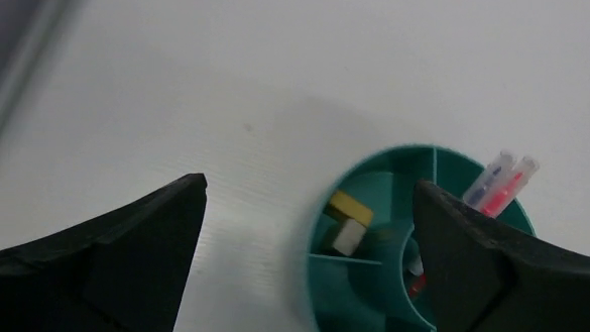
lateral correction for the pens near (499,183): 3.3 inches right
forward reach from the fingertips to the pens near (499,183): 0.7 inches
